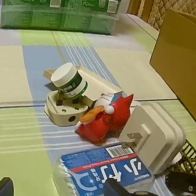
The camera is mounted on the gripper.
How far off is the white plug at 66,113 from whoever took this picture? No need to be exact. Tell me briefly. It's roughly 11 in from the lens.
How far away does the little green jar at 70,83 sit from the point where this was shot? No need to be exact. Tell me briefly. 10 in from the camera.
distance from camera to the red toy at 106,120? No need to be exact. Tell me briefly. The camera is 10 in from the red toy at 106,120.
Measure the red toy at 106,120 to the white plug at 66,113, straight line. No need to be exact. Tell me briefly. Straight line: 2 in.
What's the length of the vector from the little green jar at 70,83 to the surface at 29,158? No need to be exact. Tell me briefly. Roughly 4 in in a straight line.
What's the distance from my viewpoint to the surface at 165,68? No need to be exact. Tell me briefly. The camera is 17 in from the surface at 165,68.
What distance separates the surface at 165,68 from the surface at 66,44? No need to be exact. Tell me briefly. ~8 in
